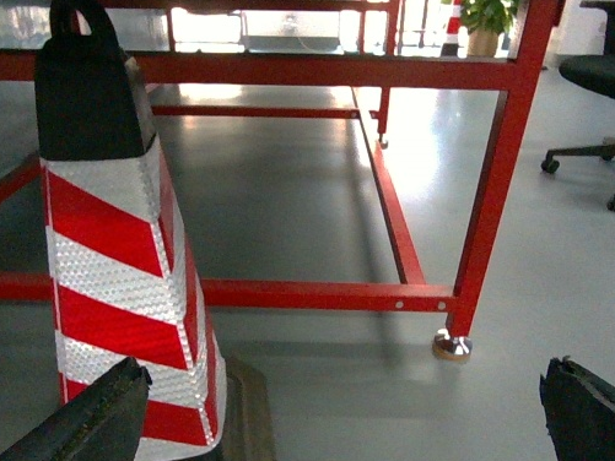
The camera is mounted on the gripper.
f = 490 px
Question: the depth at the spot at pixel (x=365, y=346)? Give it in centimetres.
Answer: 101.5 centimetres.

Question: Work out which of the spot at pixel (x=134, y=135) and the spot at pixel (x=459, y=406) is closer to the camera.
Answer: The spot at pixel (x=134, y=135).

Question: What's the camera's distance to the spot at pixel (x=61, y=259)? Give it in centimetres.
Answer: 53.2 centimetres.

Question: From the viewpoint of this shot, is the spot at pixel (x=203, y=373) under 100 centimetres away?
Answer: Yes.

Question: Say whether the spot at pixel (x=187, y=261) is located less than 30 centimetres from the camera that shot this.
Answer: No.

